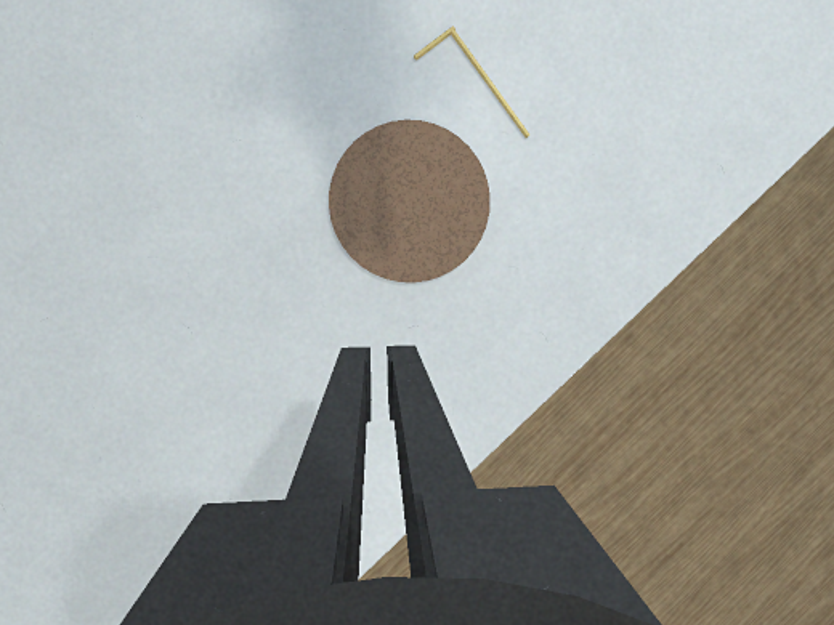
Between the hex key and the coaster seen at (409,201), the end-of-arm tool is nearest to the coaster.
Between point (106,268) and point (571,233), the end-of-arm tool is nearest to point (571,233).
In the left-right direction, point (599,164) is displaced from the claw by 14.6 centimeters right.
